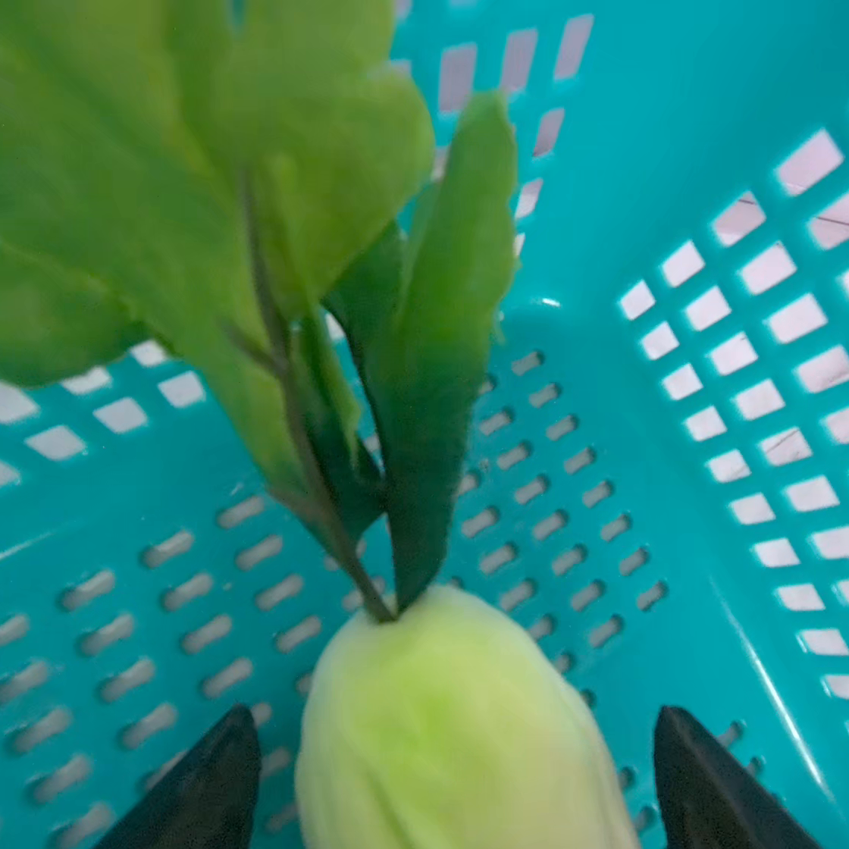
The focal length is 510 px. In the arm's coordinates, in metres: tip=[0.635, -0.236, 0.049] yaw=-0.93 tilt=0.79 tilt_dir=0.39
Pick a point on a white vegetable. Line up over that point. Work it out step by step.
White vegetable: at (458, 791)
Where the gripper would land: (458, 744)
Offset right in the image ≈ -0.005 m
Offset up in the image ≈ -0.001 m
Image right, in the arm's axes = (cos(yaw), sin(yaw)) = (cos(-0.93), sin(-0.93)) = (0.598, -0.802)
Image up, in the arm's axes = (-sin(yaw), cos(yaw)) = (0.802, 0.598)
Move = offset right × image right + offset up × image up = -0.005 × (0.598, -0.802) + (-0.001) × (0.802, 0.598) = (-0.004, 0.003) m
Target = tip + move = (0.635, -0.236) + (-0.004, 0.003) = (0.631, -0.233) m
Distance to move = √((-0.004)² + 0.003²) = 0.005 m
Lined up before moving (within 0.02 m)? 0.005 < 0.02, so yes
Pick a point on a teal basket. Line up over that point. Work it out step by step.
Teal basket: at (832, 494)
Where the gripper would land: (458, 744)
Offset right in the image ≈ 0.071 m
Offset up in the image ≈ 0.042 m
Image right, in the arm's axes = (cos(yaw), sin(yaw)) = (cos(-0.93), sin(-0.93)) = (0.598, -0.802)
Image up, in the arm's axes = (-sin(yaw), cos(yaw)) = (0.802, 0.598)
Move = offset right × image right + offset up × image up = 0.071 × (0.598, -0.802) + 0.042 × (0.802, 0.598) = (0.076, -0.032) m
Target = tip + move = (0.635, -0.236) + (0.076, -0.032) = (0.711, -0.268) m
Distance to move = √(0.076² + (-0.032)²) = 0.082 m
Lined up before moving (within 0.02 m)? 0.082 ≥ 0.02, so no
